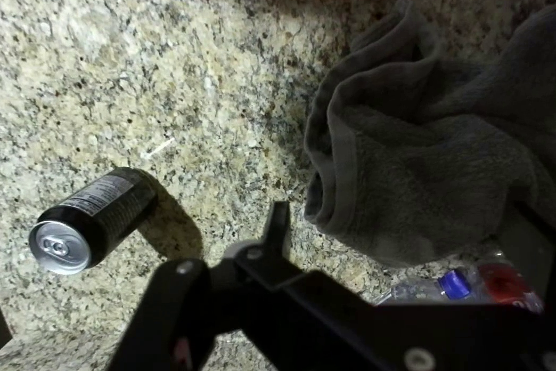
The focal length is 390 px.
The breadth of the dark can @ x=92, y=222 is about 6.4 centimetres.
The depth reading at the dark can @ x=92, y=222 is 34.3 centimetres.
